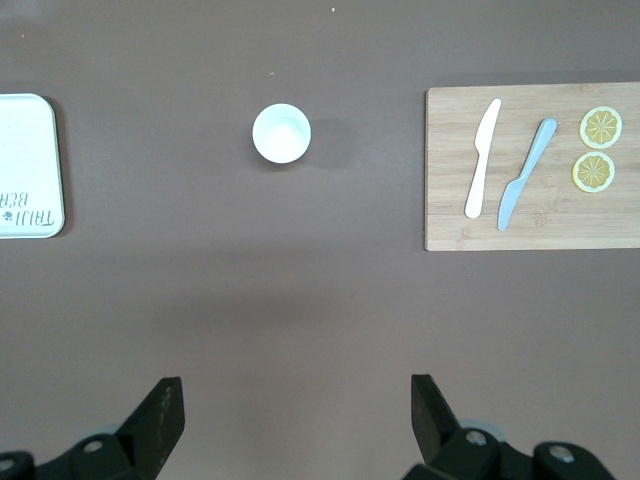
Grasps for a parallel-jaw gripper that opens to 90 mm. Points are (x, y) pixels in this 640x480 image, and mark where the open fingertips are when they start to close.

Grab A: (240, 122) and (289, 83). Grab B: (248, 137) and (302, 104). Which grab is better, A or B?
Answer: B

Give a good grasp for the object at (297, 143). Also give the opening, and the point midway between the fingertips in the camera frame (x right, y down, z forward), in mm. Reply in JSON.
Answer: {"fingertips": [[262, 159], [309, 118]], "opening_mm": 90, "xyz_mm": [-53, -149, 562]}

